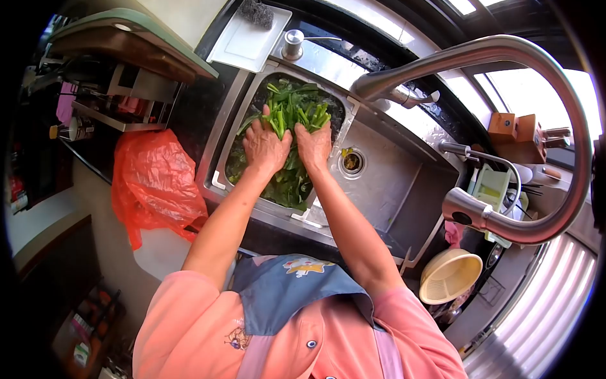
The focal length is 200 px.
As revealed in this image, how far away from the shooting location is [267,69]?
407 mm

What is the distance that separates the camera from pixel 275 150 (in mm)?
413

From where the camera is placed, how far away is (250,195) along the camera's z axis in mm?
375

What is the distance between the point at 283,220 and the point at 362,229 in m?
0.231

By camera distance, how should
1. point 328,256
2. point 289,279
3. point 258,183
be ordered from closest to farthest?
point 289,279 → point 258,183 → point 328,256

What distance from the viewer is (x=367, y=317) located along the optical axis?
0.210 m

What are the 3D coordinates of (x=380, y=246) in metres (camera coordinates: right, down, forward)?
(0.139, 0.104, 0.328)

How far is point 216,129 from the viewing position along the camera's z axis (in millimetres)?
408

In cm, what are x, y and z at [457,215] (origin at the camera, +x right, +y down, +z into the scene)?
(22.4, 3.9, 22.1)

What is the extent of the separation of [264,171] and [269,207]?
0.472 ft

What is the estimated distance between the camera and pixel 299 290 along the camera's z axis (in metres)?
0.293

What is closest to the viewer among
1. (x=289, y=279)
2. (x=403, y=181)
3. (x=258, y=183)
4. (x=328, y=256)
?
(x=289, y=279)

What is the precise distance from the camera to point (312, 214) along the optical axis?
59.1 cm

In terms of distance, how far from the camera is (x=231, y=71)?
37.1 cm

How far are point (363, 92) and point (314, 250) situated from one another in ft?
1.368

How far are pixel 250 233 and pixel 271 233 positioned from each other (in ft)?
0.185

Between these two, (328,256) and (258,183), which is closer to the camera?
(258,183)

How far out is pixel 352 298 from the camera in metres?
0.285

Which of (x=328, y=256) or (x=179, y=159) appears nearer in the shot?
(x=179, y=159)

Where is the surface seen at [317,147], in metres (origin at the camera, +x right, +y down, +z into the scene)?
(0.029, -0.087, 0.406)

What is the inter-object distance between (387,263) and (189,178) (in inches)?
16.36

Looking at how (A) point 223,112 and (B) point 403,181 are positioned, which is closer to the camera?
(A) point 223,112

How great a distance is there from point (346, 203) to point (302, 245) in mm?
208
